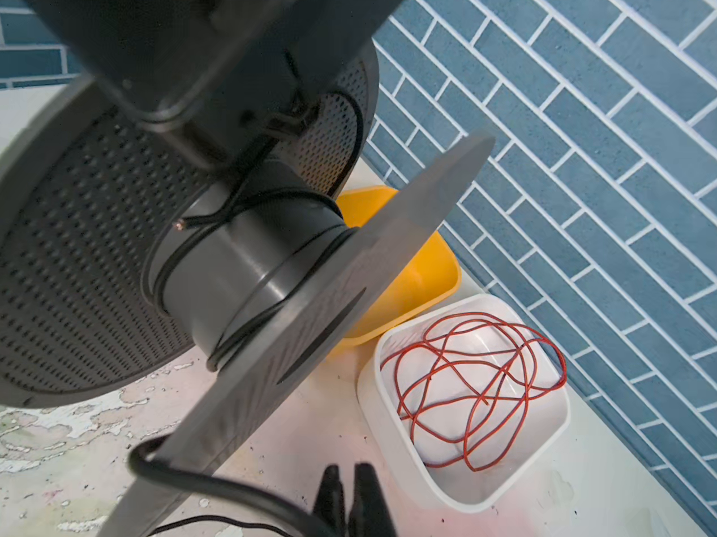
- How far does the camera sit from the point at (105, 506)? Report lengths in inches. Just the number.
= 10.3
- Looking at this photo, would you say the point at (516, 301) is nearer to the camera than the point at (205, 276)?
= no
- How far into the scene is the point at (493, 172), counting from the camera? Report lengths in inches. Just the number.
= 22.2
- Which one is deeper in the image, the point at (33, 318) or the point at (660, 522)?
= point at (660, 522)
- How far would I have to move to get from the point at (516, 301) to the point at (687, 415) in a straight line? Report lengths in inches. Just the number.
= 9.8
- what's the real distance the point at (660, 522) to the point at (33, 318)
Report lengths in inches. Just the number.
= 27.3
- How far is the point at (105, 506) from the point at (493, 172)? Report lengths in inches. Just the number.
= 22.1
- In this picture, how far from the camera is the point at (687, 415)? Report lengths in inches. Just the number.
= 20.8
